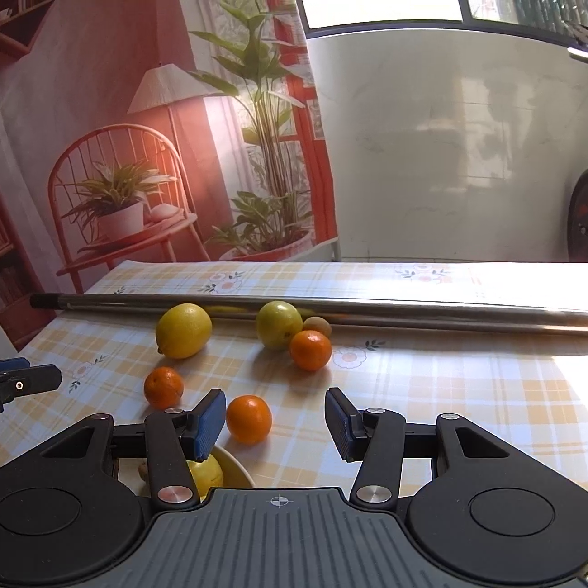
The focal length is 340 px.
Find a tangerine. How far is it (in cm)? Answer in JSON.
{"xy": [249, 419], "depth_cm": 24.3}
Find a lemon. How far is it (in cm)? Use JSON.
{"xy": [183, 329], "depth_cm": 33.4}
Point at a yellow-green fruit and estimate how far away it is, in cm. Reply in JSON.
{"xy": [279, 321], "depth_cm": 31.8}
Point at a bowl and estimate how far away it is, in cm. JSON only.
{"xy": [236, 476], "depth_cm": 20.5}
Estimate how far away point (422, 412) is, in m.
0.242
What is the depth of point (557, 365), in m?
0.230
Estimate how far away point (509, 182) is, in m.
1.038
